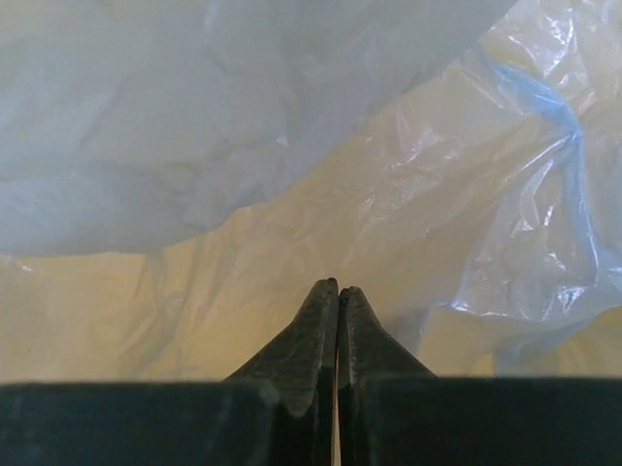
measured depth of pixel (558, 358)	15 centimeters.
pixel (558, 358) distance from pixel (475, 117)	8 centimeters.
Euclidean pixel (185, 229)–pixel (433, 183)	8 centimeters.
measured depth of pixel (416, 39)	16 centimeters.
